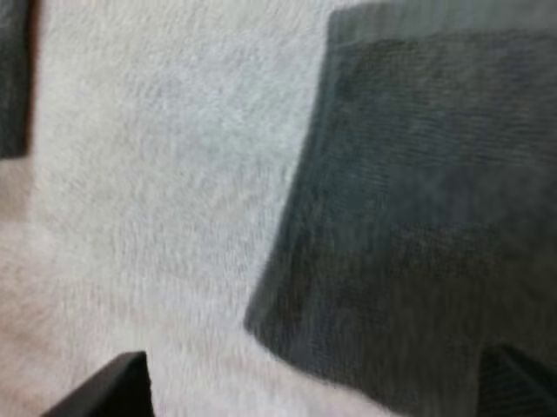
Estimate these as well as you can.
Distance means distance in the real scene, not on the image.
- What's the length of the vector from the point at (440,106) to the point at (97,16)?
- About 8.4 inches apart.
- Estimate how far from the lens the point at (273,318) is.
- 10.1 inches or so.
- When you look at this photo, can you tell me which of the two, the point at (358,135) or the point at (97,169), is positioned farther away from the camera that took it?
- I'd go with the point at (97,169).
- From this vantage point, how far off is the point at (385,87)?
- Around 9.1 inches.
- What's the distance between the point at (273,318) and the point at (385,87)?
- Somewhere around 4.7 inches.
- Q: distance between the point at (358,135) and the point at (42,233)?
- roughly 8.6 inches
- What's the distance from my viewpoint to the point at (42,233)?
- Estimated at 13.3 inches.
